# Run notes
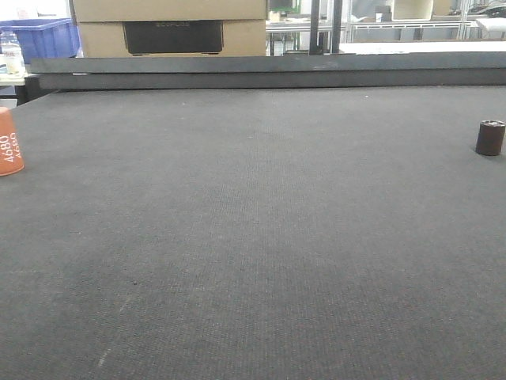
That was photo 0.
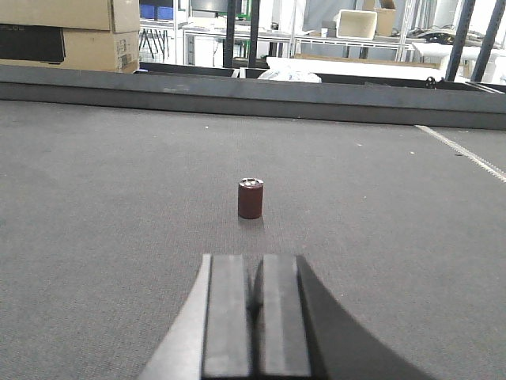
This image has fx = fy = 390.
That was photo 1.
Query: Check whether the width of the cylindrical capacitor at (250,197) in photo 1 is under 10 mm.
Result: Nope
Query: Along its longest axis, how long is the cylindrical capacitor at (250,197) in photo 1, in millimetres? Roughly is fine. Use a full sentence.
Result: Tip to tip, the cylindrical capacitor at (250,197) in photo 1 measures about 48 mm.
